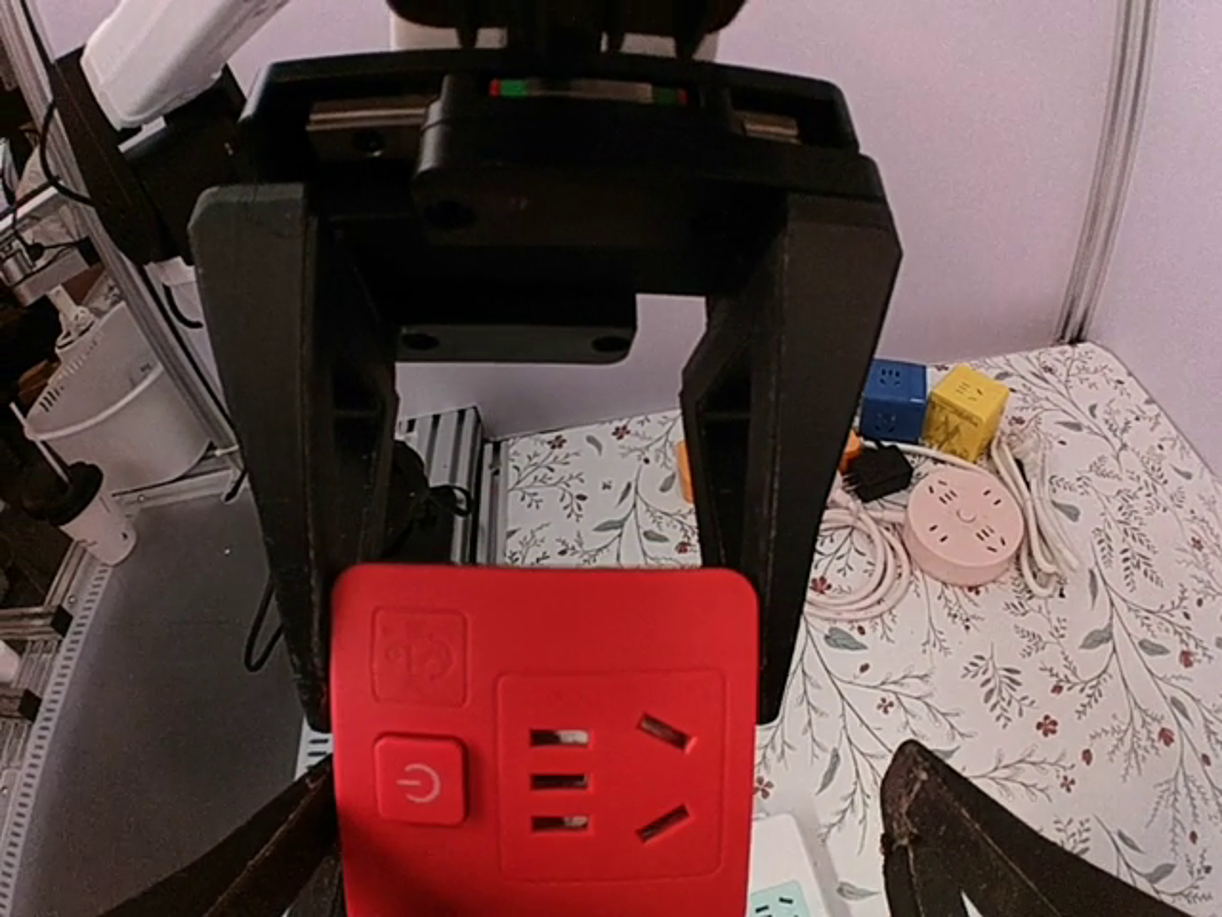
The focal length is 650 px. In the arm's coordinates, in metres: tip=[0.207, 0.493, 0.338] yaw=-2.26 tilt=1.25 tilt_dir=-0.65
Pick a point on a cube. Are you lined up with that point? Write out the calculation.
Cube: at (545, 746)
Where the gripper would land, going straight down: (621, 790)
Error right in the image ≈ -0.008 m
Error up in the image ≈ 0.000 m
Image right, in the arm's axes = (cos(yaw), sin(yaw)) = (cos(-2.26), sin(-2.26)) = (-0.636, -0.772)
Image up, in the arm's axes = (-sin(yaw), cos(yaw)) = (0.772, -0.636)
Move = error right * image right + error up * image up = -0.008 * (-0.636, -0.772) + 0.000 * (0.772, -0.636) = (0.005, 0.006) m
Target = tip + move = (0.207, 0.493) + (0.005, 0.006) = (0.212, 0.499) m
Length of the move = sqrt(0.005^2 + 0.006^2) = 0.008 m
Lined up (within 0.02 m)? 0.008 < 0.02, so yes
